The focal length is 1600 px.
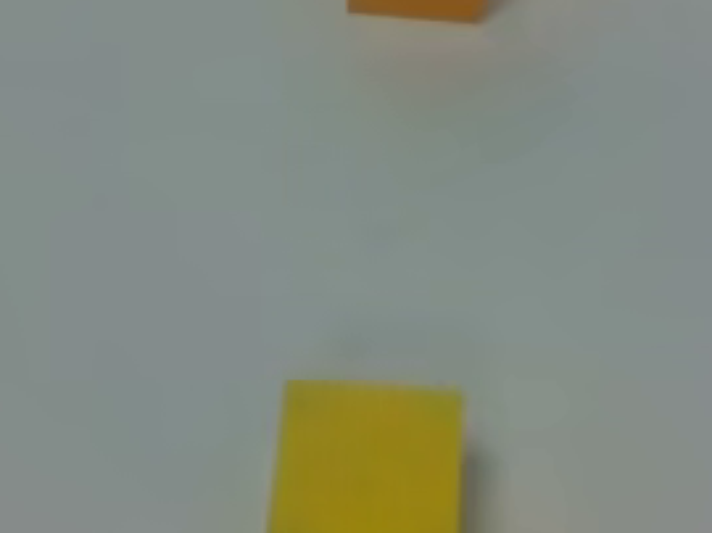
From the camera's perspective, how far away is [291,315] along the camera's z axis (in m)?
0.35

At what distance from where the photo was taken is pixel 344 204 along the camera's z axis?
1.195 feet

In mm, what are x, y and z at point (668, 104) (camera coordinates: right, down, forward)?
(74, -39, 384)

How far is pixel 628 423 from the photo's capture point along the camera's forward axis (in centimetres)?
33.5

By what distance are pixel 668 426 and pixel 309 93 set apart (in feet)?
0.38

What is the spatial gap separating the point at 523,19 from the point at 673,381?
0.10 meters

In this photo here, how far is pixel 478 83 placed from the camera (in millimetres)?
386

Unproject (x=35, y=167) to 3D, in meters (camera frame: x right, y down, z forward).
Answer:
(-0.074, -0.023, 0.368)

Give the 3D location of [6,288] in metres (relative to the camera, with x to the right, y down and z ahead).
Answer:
(-0.076, 0.005, 0.349)

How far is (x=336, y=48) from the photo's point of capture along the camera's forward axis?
391 mm

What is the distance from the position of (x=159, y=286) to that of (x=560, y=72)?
11.2 cm

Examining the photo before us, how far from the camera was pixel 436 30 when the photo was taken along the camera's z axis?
396 mm

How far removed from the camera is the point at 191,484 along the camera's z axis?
325mm

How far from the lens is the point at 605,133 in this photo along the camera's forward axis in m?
0.38

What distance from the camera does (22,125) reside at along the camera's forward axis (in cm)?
37.4

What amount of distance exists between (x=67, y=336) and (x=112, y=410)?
0.02 m

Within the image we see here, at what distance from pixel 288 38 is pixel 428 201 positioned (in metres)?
0.06

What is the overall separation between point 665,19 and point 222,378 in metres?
0.15
